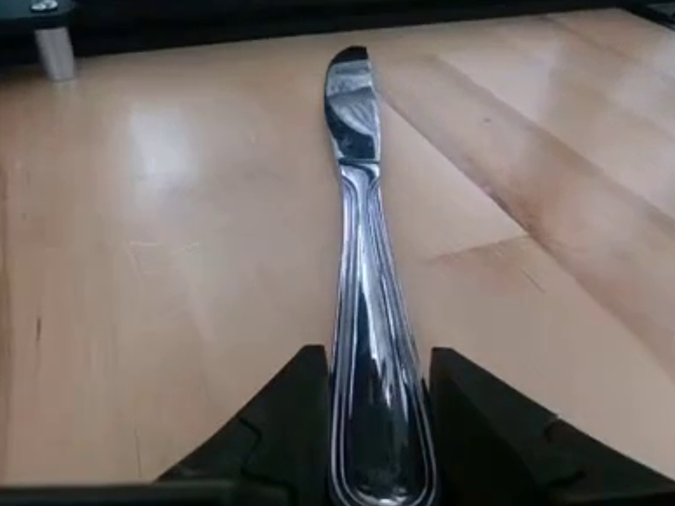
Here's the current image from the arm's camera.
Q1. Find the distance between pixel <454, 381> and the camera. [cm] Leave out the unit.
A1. 8.8

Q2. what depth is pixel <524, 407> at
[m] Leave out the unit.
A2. 0.077

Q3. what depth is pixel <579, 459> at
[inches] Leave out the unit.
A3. 2.5

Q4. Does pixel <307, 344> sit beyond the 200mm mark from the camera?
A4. no

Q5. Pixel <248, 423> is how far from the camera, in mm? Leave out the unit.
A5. 73

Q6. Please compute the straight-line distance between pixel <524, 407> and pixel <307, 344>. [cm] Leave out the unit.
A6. 4.6

